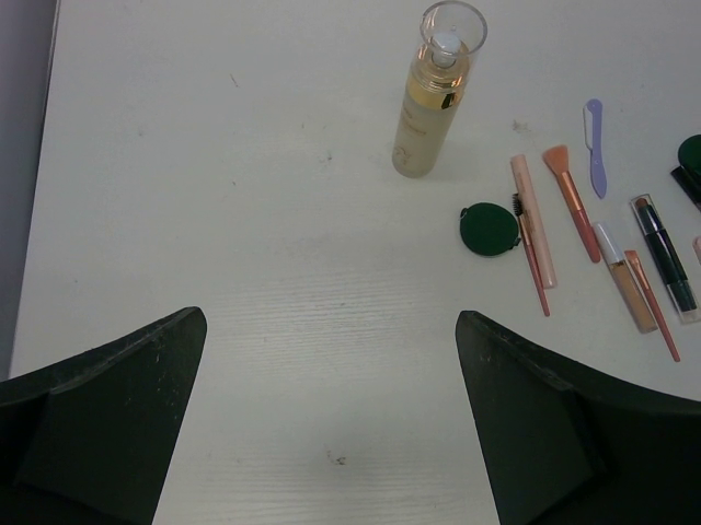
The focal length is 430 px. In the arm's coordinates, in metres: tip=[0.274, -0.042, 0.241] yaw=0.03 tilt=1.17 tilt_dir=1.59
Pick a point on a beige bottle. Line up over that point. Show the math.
Beige bottle: pixel (434, 105)
Spot straight below the gripper: (337, 363)
Gap right in the image: about 0.068 m
Gap up in the image: about 0.170 m
Image right, in the arm's axes = (cos(yaw), sin(yaw)) = (cos(0.03), sin(0.03)) = (1.000, 0.030)
Image up, in the arm's axes = (-sin(yaw), cos(yaw)) = (-0.030, 1.000)
Move = gap right * image right + gap up * image up = 0.068 * (1.000, 0.030) + 0.170 * (-0.030, 1.000) = (0.063, 0.172) m
New position = tip + move = (0.274, -0.042) + (0.063, 0.172) = (0.337, 0.130) m
Length of the move = sqrt(0.063^2 + 0.172^2) = 0.183 m
Lined up before moving (within 0.02 m)? 0.183 >= 0.02, so no
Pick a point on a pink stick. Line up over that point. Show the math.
Pink stick: pixel (532, 218)
Spot straight below the gripper: (337, 363)
Gap right in the image: about 0.180 m
Gap up in the image: about 0.131 m
Image right, in the arm's axes = (cos(yaw), sin(yaw)) = (cos(0.03), sin(0.03)) = (1.000, 0.030)
Image up, in the arm's axes = (-sin(yaw), cos(yaw)) = (-0.030, 1.000)
Move = gap right * image right + gap up * image up = 0.180 * (1.000, 0.030) + 0.131 * (-0.030, 1.000) = (0.176, 0.136) m
New position = tip + move = (0.274, -0.042) + (0.176, 0.136) = (0.450, 0.094) m
Length of the move = sqrt(0.176^2 + 0.136^2) = 0.222 m
Lined up before moving (within 0.02 m)? 0.222 >= 0.02, so no
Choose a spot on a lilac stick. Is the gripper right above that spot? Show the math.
Lilac stick: pixel (593, 142)
Spot straight below the gripper: (337, 363)
Gap right in the image: about 0.250 m
Gap up in the image: about 0.212 m
Image right, in the arm's axes = (cos(yaw), sin(yaw)) = (cos(0.03), sin(0.03)) = (1.000, 0.030)
Image up, in the arm's axes = (-sin(yaw), cos(yaw)) = (-0.030, 1.000)
Move = gap right * image right + gap up * image up = 0.250 * (1.000, 0.030) + 0.212 * (-0.030, 1.000) = (0.244, 0.220) m
New position = tip + move = (0.274, -0.042) + (0.244, 0.220) = (0.518, 0.178) m
Length of the move = sqrt(0.244^2 + 0.220^2) = 0.329 m
Lined up (within 0.02 m)? 0.329 >= 0.02, so no
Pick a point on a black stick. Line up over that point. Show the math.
Black stick: pixel (663, 253)
Spot straight below the gripper: (337, 363)
Gap right in the image: about 0.291 m
Gap up in the image: about 0.095 m
Image right, in the arm's axes = (cos(yaw), sin(yaw)) = (cos(0.03), sin(0.03)) = (1.000, 0.030)
Image up, in the arm's axes = (-sin(yaw), cos(yaw)) = (-0.030, 1.000)
Move = gap right * image right + gap up * image up = 0.291 * (1.000, 0.030) + 0.095 * (-0.030, 1.000) = (0.288, 0.104) m
New position = tip + move = (0.274, -0.042) + (0.288, 0.104) = (0.562, 0.062) m
Length of the move = sqrt(0.288^2 + 0.104^2) = 0.306 m
Lined up before moving (within 0.02 m)? 0.306 >= 0.02, so no
